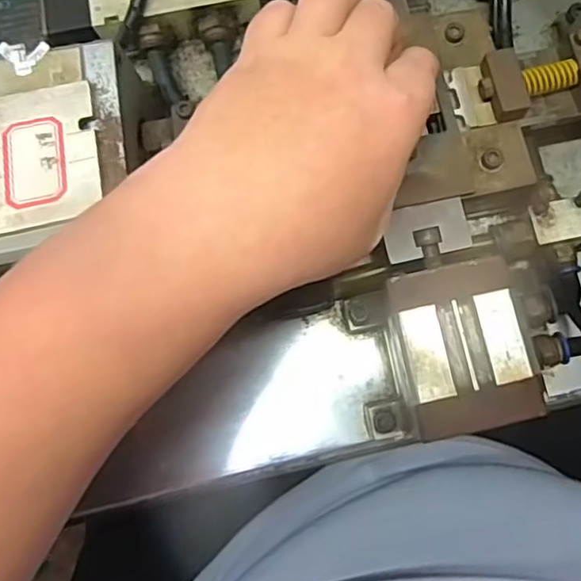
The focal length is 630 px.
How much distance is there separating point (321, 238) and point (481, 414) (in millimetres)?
104

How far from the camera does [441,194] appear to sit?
0.962 feet

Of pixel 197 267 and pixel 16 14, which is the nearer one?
pixel 197 267

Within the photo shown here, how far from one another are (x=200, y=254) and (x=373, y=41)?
0.110m

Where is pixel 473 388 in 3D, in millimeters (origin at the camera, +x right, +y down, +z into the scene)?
(74, 37, 263)

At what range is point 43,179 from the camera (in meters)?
0.264

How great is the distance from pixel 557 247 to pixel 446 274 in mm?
76

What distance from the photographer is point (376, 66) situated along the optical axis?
0.228 m

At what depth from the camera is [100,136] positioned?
268 mm

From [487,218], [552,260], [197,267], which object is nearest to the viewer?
[197,267]

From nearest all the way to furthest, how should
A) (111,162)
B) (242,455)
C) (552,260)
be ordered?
(111,162)
(552,260)
(242,455)

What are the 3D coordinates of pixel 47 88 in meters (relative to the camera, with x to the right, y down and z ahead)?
(-0.104, -0.088, 0.272)

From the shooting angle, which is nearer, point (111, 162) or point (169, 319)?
point (169, 319)

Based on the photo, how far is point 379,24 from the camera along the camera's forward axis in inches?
9.38

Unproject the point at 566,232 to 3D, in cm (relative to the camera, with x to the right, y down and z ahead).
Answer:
(13.6, -2.9, 30.0)

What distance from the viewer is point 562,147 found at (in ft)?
1.133

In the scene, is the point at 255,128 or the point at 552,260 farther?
the point at 552,260

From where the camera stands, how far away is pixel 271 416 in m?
0.549

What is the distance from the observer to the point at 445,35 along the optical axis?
0.301 m

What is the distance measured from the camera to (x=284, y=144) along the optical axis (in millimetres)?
208

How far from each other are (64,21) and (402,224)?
0.219 metres

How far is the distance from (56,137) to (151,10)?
121 millimetres

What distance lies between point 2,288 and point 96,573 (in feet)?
1.142
